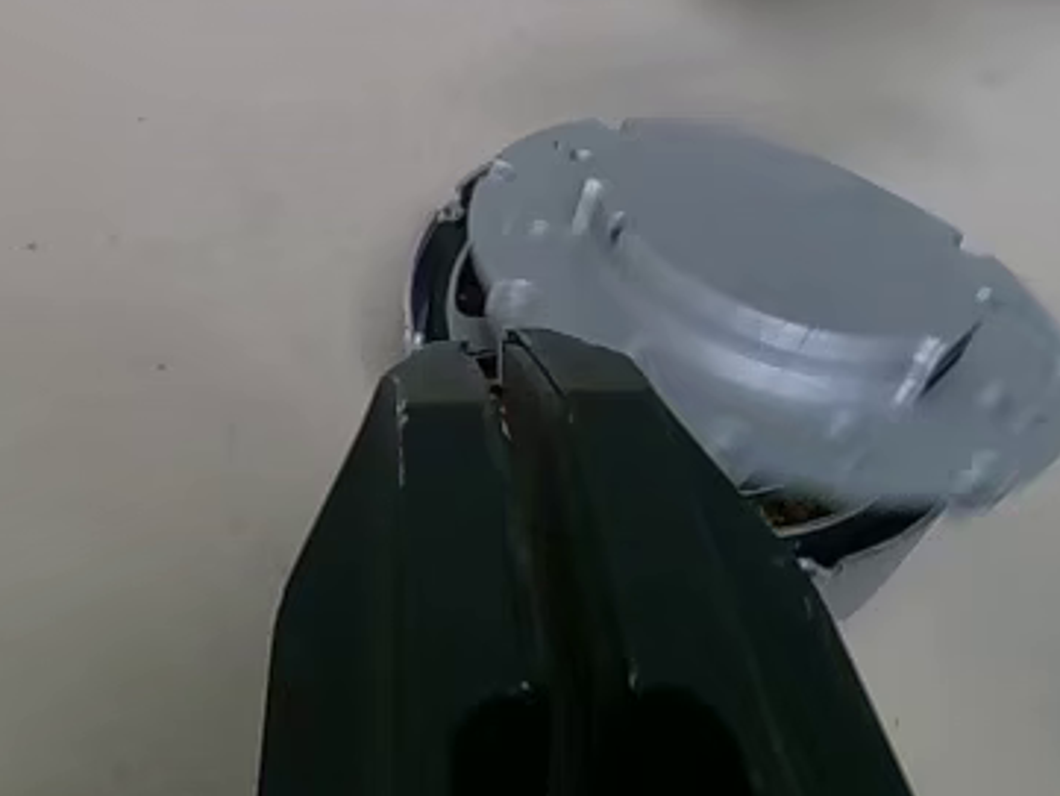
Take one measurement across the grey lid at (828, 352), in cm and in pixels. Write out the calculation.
True size ≈ 7.3 cm
Opposite edges: (516, 144), (1025, 483)
Apparent size = √((1025 - 516)² + (483 - 144)²) = 612 px
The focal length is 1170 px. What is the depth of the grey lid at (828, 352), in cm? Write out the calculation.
Depth = focal length · true size / apparent size = 1170 · 7.3 / 612 = 14.0 cm
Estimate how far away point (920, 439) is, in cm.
12.8
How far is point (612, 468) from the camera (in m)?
0.072
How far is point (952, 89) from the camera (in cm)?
23.6
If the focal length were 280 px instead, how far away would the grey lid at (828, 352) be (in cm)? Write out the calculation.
Depth = focal length · true size / apparent size = 280 · 7.3 / 612 = 3.3 cm
